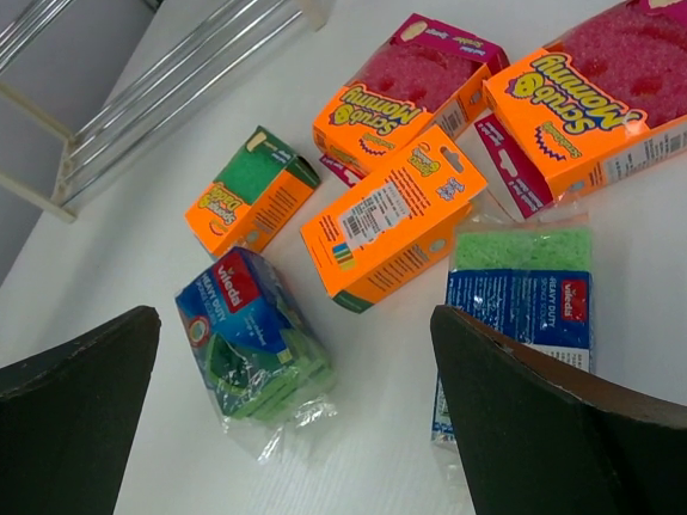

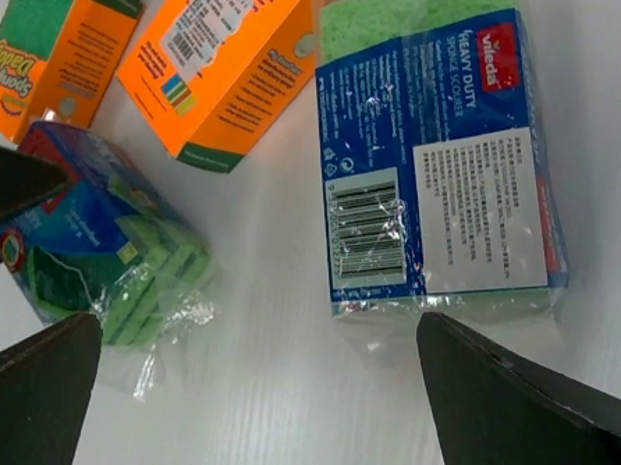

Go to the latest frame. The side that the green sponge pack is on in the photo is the left.
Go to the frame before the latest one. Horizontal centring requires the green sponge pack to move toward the left.
